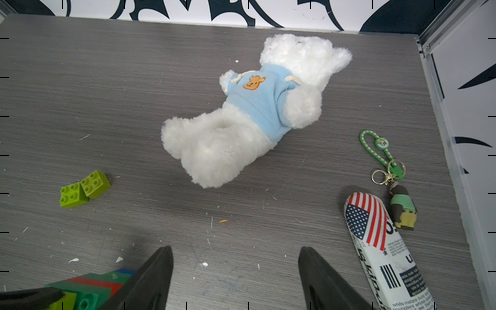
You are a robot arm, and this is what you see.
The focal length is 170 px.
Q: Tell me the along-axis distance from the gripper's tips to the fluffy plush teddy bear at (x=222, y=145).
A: About 10.7 cm along the axis.
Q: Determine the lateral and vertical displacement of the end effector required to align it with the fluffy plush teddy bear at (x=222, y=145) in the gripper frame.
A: 1.9 cm to the left and 1.5 cm up to line up with the fluffy plush teddy bear at (x=222, y=145).
